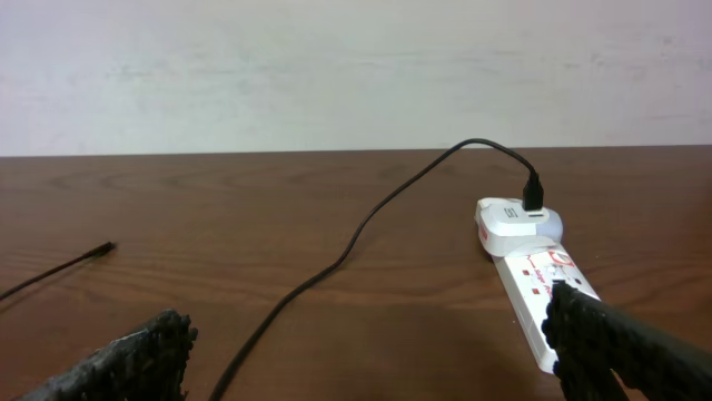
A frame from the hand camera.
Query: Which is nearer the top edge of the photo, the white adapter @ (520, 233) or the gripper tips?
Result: the white adapter @ (520, 233)
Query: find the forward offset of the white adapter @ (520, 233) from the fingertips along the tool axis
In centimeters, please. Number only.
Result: 20.1
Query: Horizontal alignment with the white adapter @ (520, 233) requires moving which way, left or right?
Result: right
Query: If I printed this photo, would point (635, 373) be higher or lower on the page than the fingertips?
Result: lower
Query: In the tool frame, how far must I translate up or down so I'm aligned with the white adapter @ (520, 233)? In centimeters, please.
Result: 8.6 down
